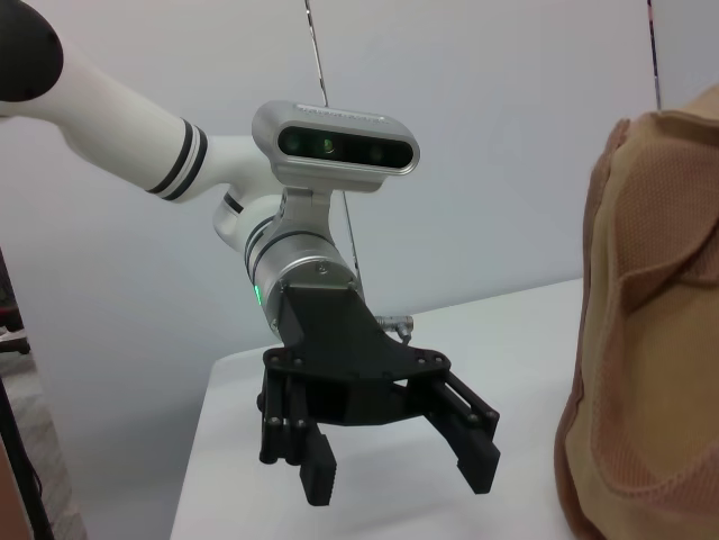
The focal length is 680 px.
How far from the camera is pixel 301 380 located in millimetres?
318

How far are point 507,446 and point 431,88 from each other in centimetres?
47.2

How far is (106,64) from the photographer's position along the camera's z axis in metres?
0.752

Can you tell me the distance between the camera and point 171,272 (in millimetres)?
811

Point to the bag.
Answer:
(651,339)

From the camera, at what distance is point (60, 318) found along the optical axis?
0.809 metres

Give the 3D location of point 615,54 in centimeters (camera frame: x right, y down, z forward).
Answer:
(29.6, -25.9, 82.1)

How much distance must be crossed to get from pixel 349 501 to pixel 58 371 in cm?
53.0

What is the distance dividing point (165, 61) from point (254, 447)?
0.453 m

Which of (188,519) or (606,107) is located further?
(606,107)

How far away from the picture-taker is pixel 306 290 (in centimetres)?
40.4

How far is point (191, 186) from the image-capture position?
0.490 m

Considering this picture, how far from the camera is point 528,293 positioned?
0.838 metres

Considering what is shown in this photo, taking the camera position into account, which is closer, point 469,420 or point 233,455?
point 469,420

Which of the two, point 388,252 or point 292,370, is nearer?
point 292,370

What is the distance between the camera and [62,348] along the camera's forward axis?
2.678ft

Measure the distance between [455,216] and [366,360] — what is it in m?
0.524

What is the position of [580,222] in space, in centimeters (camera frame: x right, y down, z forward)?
(26.7, -6.2, 85.6)
